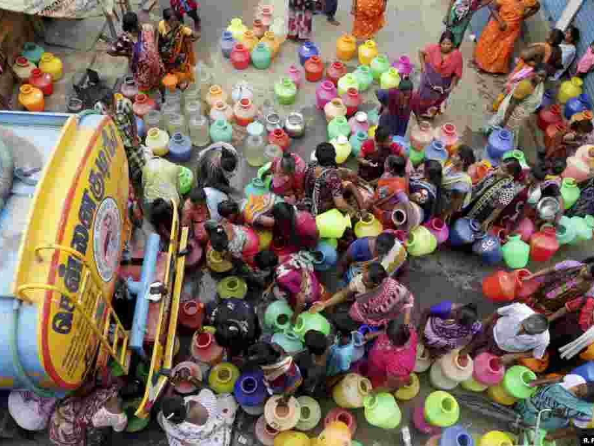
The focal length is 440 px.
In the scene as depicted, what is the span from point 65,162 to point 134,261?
166 cm

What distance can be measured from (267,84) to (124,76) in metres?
2.53

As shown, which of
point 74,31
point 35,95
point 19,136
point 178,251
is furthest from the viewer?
point 74,31

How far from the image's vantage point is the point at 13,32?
296 inches

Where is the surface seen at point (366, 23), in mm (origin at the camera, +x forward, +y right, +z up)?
(8407, 1317, 3785)

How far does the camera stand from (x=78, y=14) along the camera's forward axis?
6994 mm

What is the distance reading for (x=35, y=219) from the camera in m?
3.09

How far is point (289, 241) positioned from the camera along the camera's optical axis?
5.05 meters

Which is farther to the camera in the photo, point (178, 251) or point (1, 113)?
point (178, 251)

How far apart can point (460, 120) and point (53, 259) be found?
22.4ft

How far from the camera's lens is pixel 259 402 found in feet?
13.9

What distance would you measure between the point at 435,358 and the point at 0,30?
811cm

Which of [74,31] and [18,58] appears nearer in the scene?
[18,58]

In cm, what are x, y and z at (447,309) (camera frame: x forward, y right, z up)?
(437, 149, -85)

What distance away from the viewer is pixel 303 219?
477 cm

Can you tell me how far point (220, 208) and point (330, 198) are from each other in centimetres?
133

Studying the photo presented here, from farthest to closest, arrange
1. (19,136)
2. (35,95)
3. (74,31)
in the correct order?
(74,31)
(35,95)
(19,136)

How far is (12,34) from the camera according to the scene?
7.50 metres

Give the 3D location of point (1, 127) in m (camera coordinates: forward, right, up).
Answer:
(3.88, -2.55, 0.82)

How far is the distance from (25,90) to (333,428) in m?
6.50

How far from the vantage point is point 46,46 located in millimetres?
8330

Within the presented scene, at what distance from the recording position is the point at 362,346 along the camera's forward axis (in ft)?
14.4

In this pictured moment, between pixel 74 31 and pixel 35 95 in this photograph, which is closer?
pixel 35 95
